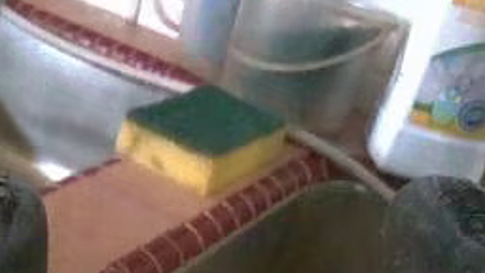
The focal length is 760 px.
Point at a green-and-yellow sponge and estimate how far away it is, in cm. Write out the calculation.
Pixel: (201, 137)
Opposite edges: (139, 107), (264, 166)
Apparent size = √((264 − 139)² + (166 − 107)²) = 138 px
Real size ≈ 8.6 cm
Distance = focal length × real size / apparent size = 760 × 8.6 / 138 = 47.4 cm
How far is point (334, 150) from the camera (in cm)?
51.5
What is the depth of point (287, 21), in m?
0.516
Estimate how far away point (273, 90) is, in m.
0.520
